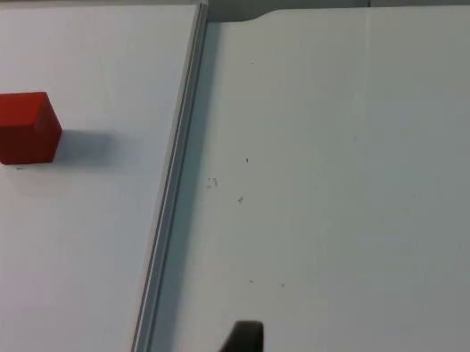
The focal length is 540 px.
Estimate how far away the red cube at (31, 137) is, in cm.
52.5
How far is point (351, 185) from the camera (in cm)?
51.7
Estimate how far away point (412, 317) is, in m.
0.425
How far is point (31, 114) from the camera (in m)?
0.511
